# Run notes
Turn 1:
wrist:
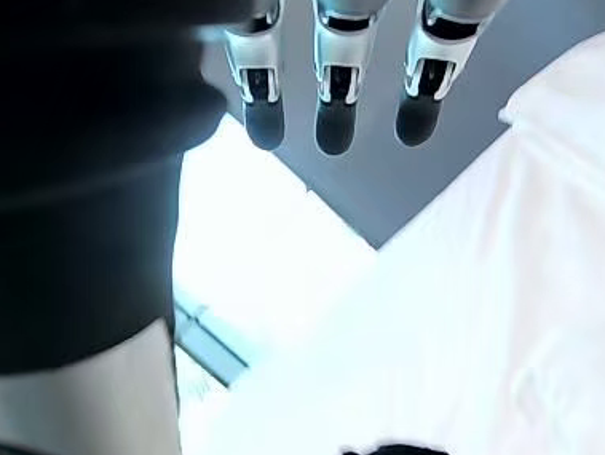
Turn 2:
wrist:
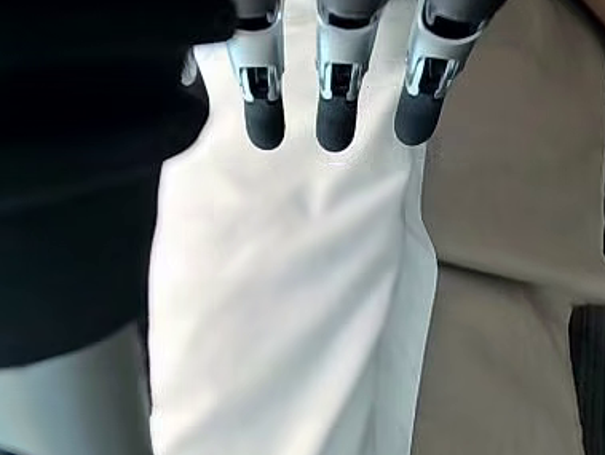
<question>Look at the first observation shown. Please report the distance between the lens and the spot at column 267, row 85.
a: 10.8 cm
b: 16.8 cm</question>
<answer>b</answer>
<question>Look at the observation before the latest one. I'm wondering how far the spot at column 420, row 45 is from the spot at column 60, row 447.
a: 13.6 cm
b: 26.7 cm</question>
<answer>a</answer>
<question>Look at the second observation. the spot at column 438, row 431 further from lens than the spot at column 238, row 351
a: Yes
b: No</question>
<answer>a</answer>
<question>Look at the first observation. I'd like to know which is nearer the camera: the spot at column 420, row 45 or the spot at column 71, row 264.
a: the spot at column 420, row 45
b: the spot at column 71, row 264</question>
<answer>b</answer>
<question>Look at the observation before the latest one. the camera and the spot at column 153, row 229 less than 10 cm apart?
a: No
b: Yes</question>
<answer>b</answer>
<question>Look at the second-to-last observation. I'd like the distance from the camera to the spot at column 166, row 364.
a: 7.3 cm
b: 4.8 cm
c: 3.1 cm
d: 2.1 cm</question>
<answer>a</answer>
